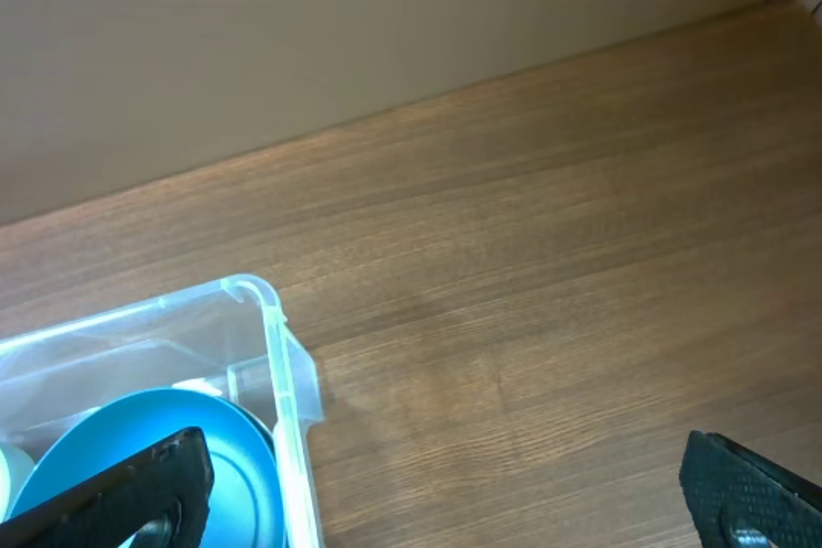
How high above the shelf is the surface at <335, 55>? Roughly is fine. 9 cm
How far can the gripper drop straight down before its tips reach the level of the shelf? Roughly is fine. 33 cm
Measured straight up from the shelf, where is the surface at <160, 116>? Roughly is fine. 8 cm
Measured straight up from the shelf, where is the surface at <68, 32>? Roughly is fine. 18 cm
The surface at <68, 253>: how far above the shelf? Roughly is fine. 0 cm
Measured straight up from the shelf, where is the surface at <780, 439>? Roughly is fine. 0 cm
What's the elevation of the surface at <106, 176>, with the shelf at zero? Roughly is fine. 2 cm
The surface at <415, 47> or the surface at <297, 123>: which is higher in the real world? the surface at <415, 47>
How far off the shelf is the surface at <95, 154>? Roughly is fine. 6 cm
